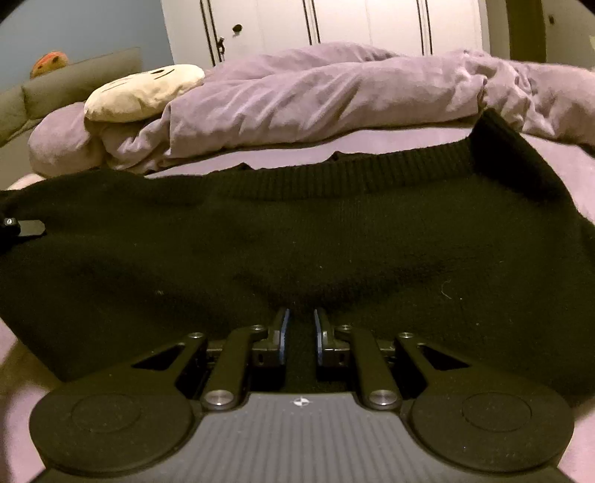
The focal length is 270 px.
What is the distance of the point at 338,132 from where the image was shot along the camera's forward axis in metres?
0.468

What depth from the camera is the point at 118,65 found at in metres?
1.079

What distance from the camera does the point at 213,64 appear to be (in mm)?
1814

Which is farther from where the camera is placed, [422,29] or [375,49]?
[422,29]

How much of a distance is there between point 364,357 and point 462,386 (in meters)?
0.030

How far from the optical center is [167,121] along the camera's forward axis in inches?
18.81

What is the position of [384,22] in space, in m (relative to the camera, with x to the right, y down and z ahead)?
(0.586, -1.592, 1.385)

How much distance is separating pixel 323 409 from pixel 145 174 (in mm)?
630

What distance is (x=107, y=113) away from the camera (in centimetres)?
44.1

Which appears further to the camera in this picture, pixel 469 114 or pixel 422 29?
pixel 422 29

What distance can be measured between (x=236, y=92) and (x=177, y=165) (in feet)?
0.640

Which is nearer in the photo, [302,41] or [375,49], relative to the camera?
[375,49]

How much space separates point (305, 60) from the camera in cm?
66.4

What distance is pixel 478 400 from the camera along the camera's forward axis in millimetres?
48

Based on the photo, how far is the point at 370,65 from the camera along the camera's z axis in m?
0.434

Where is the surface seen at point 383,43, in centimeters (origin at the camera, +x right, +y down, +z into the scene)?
(58.2, -146.6, 149.6)

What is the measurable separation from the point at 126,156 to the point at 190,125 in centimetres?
17.8

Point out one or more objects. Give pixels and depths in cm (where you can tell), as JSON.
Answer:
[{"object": "lilac bed sheet", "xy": [558, 156]}, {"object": "cream plush pillow", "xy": [144, 93], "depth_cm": 45.4}, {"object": "rumpled lilac duvet", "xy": [316, 100], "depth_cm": 44.6}, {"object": "black knit sweater", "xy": [297, 230]}]
